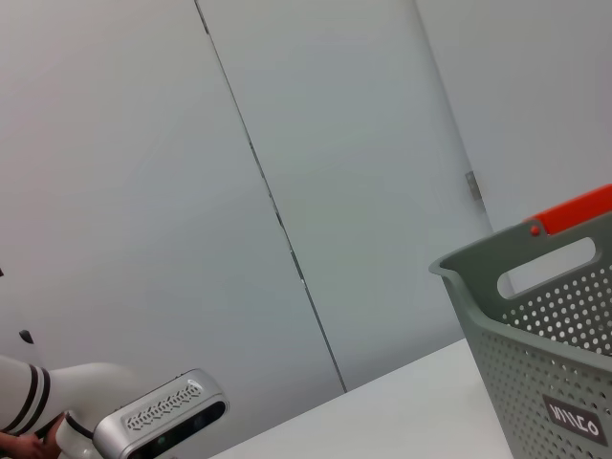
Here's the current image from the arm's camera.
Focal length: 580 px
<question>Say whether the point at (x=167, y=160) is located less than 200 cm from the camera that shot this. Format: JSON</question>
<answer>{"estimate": true}</answer>
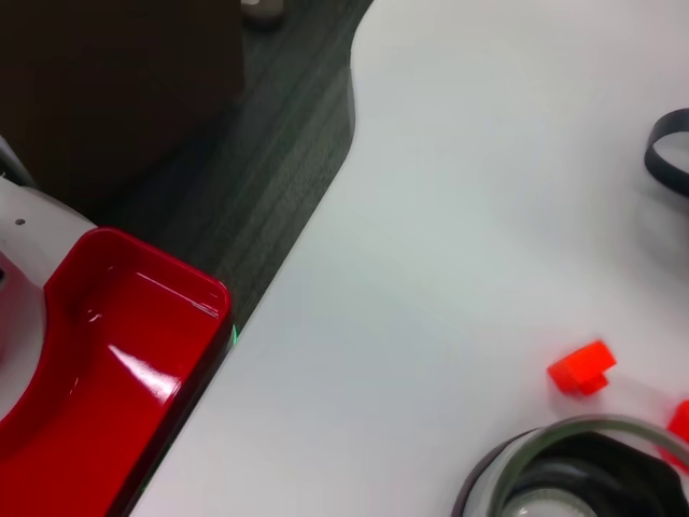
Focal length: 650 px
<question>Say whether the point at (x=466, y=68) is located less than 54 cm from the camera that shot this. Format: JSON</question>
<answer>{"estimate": true}</answer>
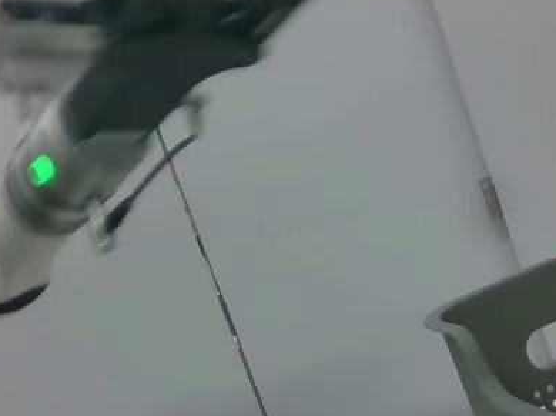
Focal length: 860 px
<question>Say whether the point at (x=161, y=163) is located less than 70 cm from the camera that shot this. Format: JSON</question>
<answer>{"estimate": false}</answer>
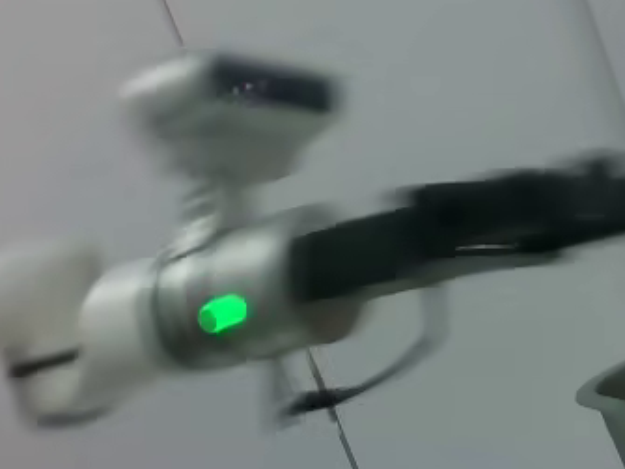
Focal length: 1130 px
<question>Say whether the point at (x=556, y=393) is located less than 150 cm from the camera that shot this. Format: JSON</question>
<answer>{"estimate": true}</answer>
